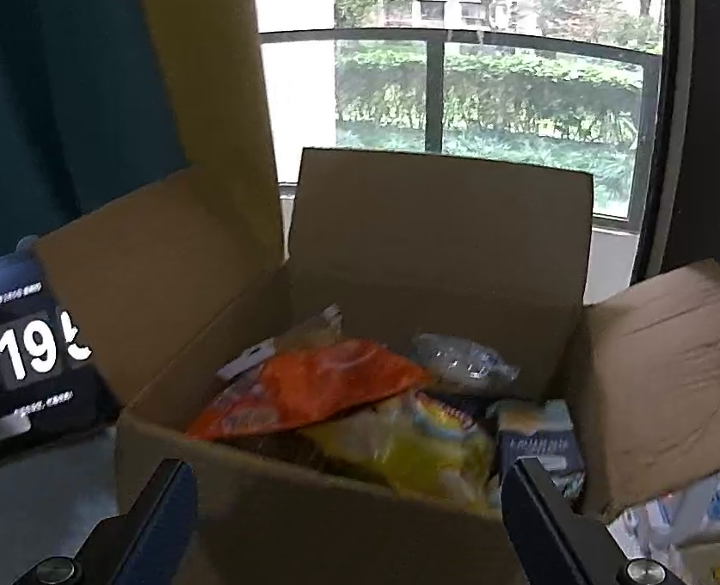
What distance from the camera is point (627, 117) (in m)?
1.596

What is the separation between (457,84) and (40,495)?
5.688ft

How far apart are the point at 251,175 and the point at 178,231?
88 mm

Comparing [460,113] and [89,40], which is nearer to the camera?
[89,40]

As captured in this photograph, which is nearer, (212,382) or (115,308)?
(115,308)

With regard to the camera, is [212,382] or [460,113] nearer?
[212,382]

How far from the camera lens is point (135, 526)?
3.26 inches

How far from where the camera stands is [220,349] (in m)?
0.387

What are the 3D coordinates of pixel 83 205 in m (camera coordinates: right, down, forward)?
(-0.255, -0.084, 0.442)

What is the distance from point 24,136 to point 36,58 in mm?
75

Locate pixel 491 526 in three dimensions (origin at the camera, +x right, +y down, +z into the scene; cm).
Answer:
(6.1, 10.5, 22.0)

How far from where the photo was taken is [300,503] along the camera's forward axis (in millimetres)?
243

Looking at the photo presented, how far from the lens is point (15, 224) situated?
0.434 meters

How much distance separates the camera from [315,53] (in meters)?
1.803

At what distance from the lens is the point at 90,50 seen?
0.342m

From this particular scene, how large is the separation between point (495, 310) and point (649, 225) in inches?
6.41

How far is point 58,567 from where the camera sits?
0.067 meters
